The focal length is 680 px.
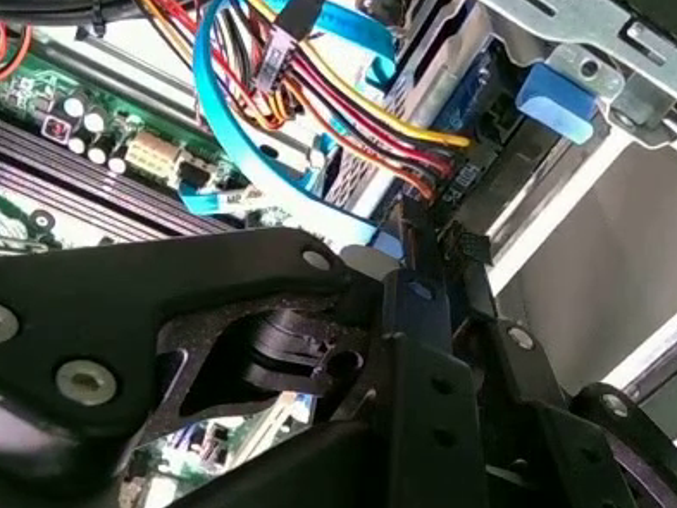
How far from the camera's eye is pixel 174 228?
1.114 ft

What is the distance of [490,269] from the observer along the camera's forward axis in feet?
0.58

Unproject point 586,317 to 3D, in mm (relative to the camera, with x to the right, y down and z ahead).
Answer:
(86, 22, 230)

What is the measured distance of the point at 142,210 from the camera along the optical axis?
13.19 inches

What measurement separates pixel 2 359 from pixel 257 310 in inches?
1.52

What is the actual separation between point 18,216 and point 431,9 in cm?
23.9

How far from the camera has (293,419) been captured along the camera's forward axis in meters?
0.41

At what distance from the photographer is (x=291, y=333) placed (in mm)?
109

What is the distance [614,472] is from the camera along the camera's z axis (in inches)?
3.44

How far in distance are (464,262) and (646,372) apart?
67 millimetres

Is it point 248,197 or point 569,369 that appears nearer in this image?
point 569,369

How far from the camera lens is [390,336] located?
0.331 feet

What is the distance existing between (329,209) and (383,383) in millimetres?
67

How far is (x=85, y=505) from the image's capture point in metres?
0.07

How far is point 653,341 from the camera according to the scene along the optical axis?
0.17 meters

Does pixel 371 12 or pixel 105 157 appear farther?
pixel 105 157

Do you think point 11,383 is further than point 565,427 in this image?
No

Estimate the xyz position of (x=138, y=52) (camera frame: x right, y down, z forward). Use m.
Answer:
(-0.085, -0.086, 0.305)

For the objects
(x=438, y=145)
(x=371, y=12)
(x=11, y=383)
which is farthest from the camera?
(x=371, y=12)

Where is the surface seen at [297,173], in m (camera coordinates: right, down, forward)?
(-0.019, -0.038, 0.330)

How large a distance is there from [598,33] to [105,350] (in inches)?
4.04

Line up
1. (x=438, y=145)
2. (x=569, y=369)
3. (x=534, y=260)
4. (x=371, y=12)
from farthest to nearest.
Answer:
(x=534, y=260) → (x=371, y=12) → (x=569, y=369) → (x=438, y=145)

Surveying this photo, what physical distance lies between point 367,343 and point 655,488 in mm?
51
